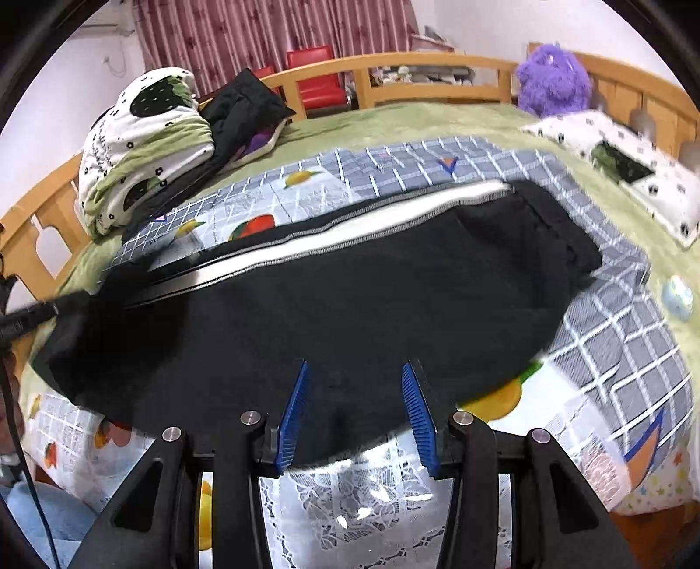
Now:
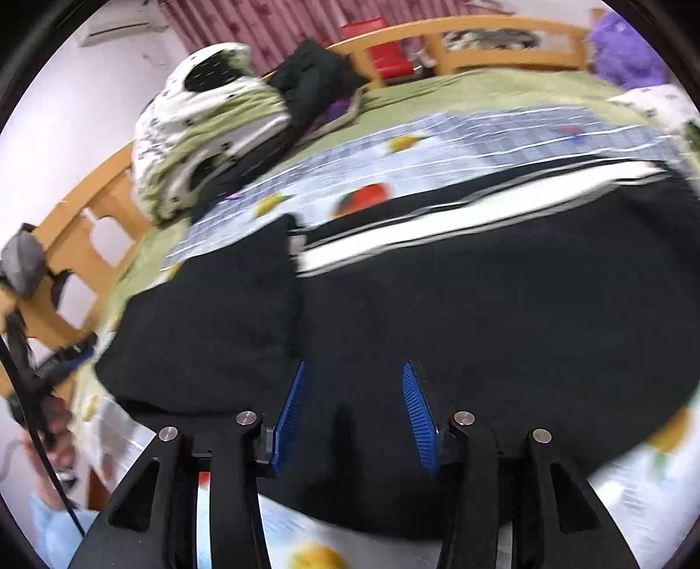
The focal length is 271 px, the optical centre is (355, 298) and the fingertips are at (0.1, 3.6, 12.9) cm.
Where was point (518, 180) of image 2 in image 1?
[370, 207]
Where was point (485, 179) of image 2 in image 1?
[345, 209]
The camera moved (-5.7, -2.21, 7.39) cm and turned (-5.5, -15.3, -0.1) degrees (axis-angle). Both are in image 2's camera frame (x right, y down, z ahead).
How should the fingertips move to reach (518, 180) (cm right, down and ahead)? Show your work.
In image 1: (370, 207)
Lens distortion: too large to triangulate
Depth by eye ≈ 20.3 cm
Right of the camera ≈ 15.4 cm
Down from the camera ≈ -11.2 cm
Offset = (right, down, depth) − fingertips = (15.4, -11.2, 20.3) − (0.1, 3.6, 12.9) = (15.3, -14.8, 7.4) cm
Between the fingers? no
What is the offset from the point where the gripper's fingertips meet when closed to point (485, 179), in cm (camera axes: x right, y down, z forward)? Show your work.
In image 1: (345, 209)
Lens distortion: too large to triangulate
Depth by eye ≈ 22.4 cm
Right of the camera ≈ 12.7 cm
Down from the camera ≈ -11.6 cm
Offset = (right, down, depth) − fingertips = (12.7, -11.6, 22.4) − (0.1, 3.6, 12.9) = (12.6, -15.2, 9.5) cm
Between the fingers? no
